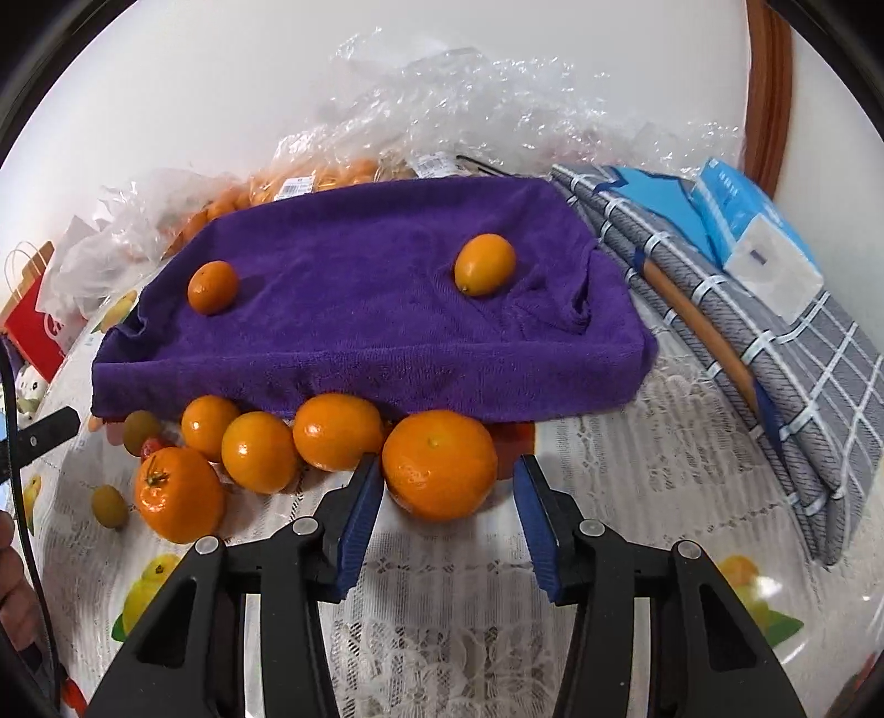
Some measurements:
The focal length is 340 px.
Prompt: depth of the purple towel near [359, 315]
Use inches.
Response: 7.4in

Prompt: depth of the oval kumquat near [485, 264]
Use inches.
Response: 7.0in

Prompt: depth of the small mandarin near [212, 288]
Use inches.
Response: 7.4in

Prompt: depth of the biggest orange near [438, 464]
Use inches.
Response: 4.0in

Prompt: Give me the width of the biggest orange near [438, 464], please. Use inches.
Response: 1.5in

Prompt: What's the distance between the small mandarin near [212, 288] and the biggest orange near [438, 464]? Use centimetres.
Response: 20.2cm

